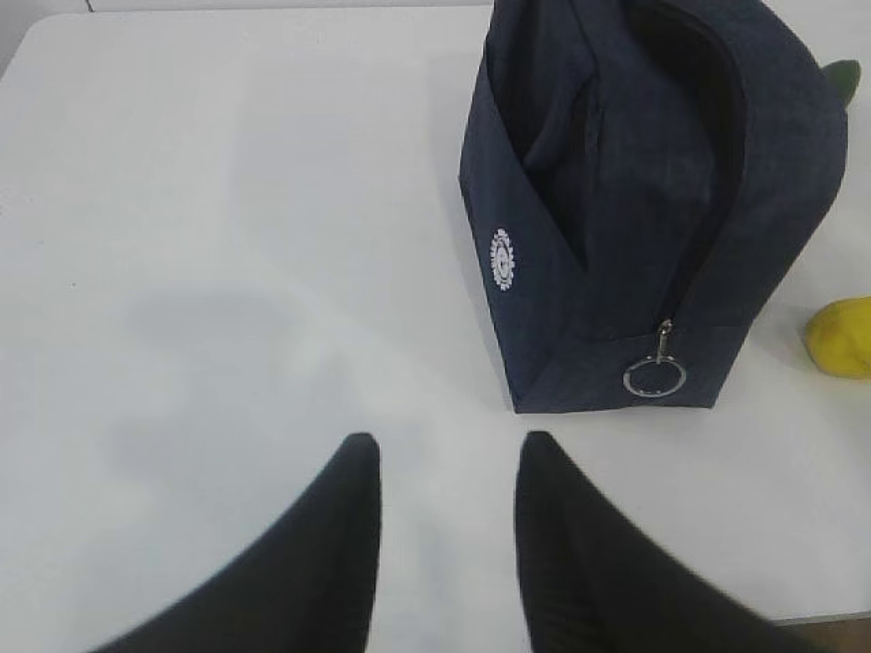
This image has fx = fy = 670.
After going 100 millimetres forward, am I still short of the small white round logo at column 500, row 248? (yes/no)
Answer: yes
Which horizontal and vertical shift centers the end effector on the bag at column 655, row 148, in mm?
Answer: right: 81 millimetres; up: 36 millimetres
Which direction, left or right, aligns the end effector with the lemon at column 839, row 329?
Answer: right
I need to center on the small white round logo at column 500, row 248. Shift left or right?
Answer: right
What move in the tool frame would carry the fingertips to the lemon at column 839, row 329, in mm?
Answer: right: 226 millimetres; down: 79 millimetres; forward: 255 millimetres
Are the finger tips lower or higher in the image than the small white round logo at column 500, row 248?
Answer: lower
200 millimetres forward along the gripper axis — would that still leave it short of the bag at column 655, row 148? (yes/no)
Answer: no
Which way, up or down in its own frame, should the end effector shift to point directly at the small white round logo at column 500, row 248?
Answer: down
